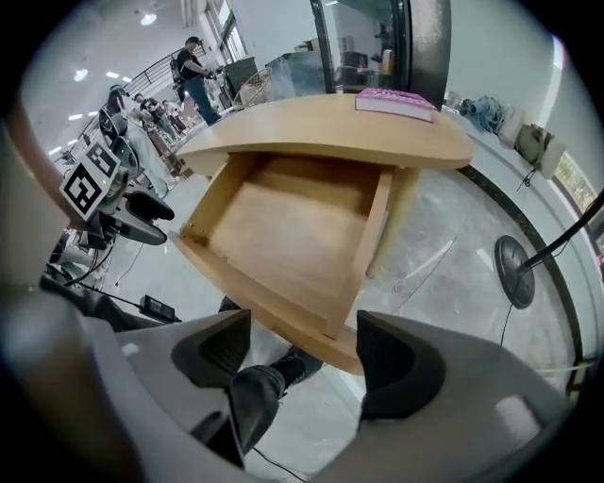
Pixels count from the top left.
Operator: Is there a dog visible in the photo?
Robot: No, there is not.
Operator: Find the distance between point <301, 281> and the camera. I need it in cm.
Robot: 21.0
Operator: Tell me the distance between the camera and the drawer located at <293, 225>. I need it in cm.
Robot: 24.9
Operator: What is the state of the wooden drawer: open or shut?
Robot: It is open.
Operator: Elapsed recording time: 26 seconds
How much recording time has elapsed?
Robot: The elapsed recording time is 26 seconds.
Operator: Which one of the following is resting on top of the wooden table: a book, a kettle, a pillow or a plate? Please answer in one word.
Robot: Book
